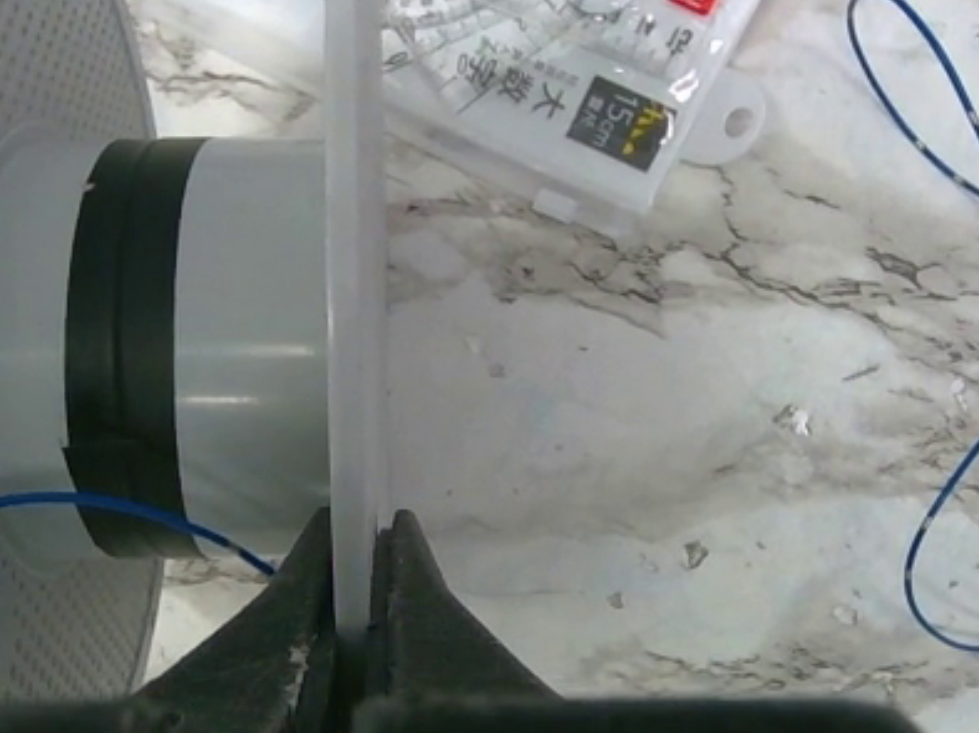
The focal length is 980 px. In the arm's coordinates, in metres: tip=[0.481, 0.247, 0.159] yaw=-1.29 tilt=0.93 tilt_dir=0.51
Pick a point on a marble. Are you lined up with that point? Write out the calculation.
Marble: pixel (677, 441)
Spot straight below the gripper: (546, 483)
Error right in the image ~ 0.037 m
Error up in the image ~ 0.011 m
Image right, in the arm's axes = (cos(yaw), sin(yaw)) = (cos(-1.29), sin(-1.29)) = (0.277, -0.961)
Image up, in the arm's axes = (-sin(yaw), cos(yaw)) = (0.961, 0.277)
Move = error right * image right + error up * image up = 0.037 * (0.277, -0.961) + 0.011 * (0.961, 0.277) = (0.021, -0.033) m
New position = tip + move = (0.481, 0.247) + (0.021, -0.033) = (0.502, 0.214) m
Distance to move = sqrt(0.021**2 + (-0.033)**2) = 0.039 m
Lined up (within 0.02 m)? 0.039 >= 0.02, so no
